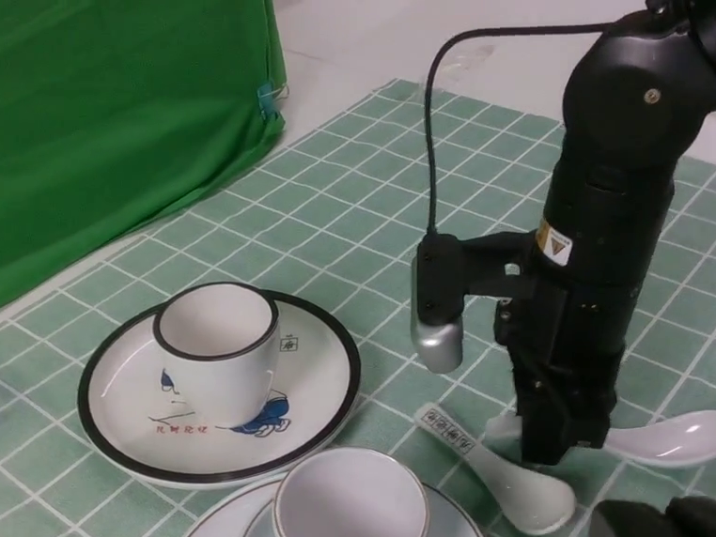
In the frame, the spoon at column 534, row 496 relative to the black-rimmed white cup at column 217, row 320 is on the right.
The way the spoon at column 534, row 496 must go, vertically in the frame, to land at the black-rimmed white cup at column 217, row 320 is up.
